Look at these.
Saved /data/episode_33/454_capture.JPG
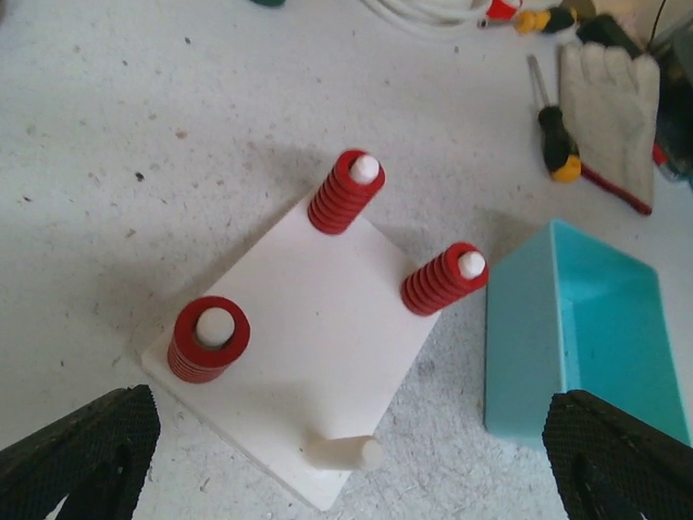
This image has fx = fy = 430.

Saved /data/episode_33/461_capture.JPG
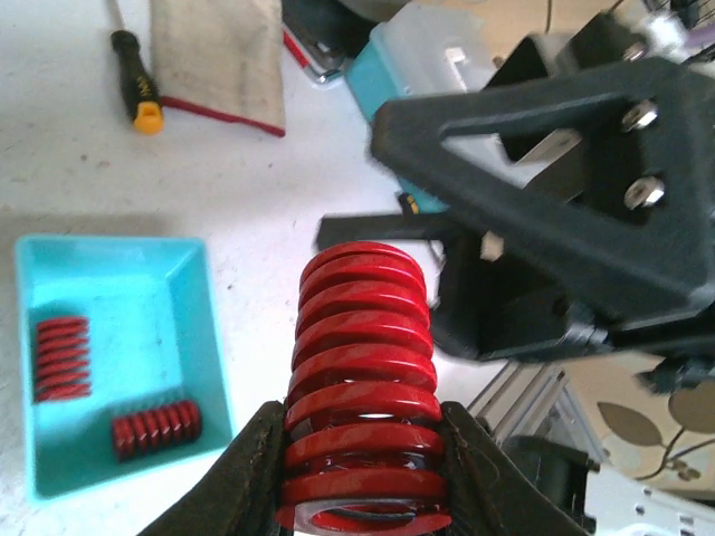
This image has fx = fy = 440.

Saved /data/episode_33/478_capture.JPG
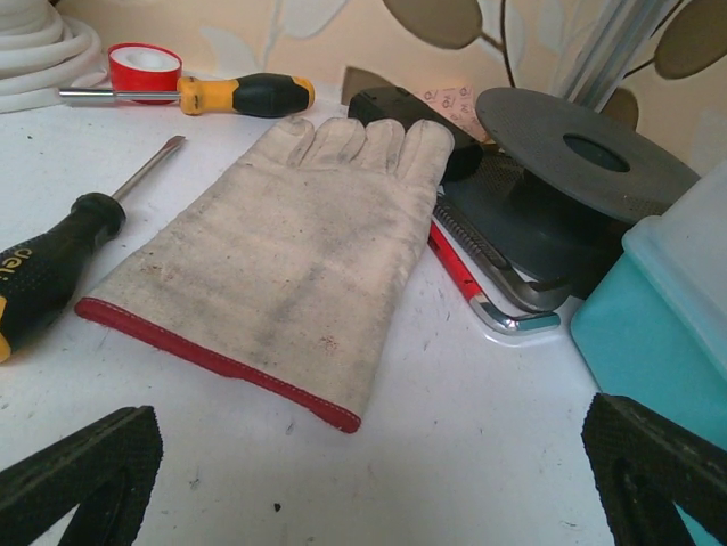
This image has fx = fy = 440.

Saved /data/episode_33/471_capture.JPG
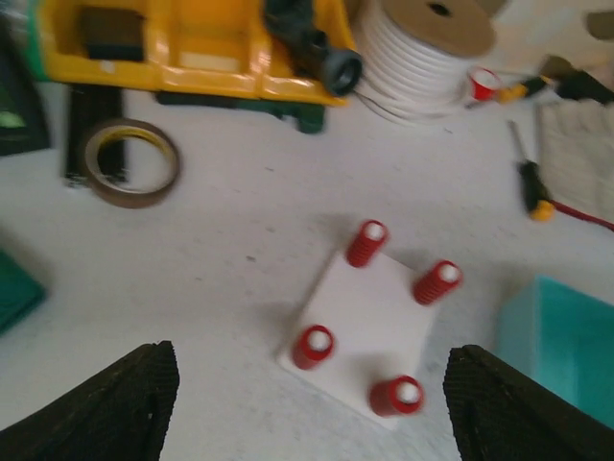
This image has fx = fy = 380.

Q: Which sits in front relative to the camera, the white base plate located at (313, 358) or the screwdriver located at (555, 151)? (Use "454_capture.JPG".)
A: Should be the white base plate.
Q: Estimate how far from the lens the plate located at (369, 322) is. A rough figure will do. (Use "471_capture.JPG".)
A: 37 cm, roughly.
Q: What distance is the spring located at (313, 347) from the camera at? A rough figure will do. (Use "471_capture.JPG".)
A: Looks like 29 cm.
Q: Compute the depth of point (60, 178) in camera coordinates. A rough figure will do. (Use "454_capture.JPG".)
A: Estimated at 23 cm.
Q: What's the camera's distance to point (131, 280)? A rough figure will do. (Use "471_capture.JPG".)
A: Its depth is about 36 cm.
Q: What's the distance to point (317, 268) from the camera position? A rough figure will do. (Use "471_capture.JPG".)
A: About 40 cm.
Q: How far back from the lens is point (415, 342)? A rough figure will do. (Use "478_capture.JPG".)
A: Depth: 24 cm.
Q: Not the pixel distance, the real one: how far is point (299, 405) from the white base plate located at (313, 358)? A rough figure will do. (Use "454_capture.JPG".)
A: approx 3 cm
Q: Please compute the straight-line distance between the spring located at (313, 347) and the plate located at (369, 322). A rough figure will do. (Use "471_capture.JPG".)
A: Approximately 10 cm.
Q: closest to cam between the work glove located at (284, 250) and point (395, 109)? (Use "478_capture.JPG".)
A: The work glove located at (284, 250), it seems.
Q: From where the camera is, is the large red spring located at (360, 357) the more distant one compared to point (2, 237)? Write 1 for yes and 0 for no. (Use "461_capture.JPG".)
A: 0
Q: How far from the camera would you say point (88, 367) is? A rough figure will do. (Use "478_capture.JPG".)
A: Maybe 18 cm.
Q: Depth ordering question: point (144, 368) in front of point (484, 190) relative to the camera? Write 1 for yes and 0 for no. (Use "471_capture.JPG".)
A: 1
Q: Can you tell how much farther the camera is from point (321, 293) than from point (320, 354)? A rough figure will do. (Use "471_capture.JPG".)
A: Roughly 9 cm farther from the camera.
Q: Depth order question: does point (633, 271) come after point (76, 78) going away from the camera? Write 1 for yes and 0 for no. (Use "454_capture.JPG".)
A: 1
